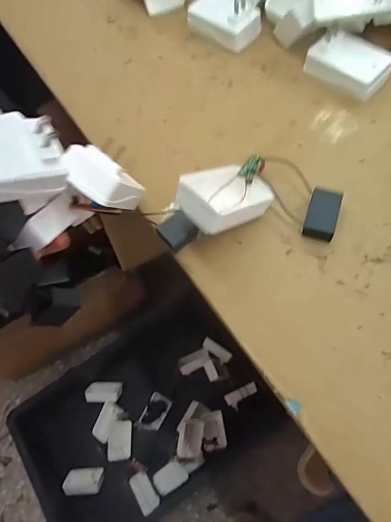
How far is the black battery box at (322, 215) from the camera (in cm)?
37.8
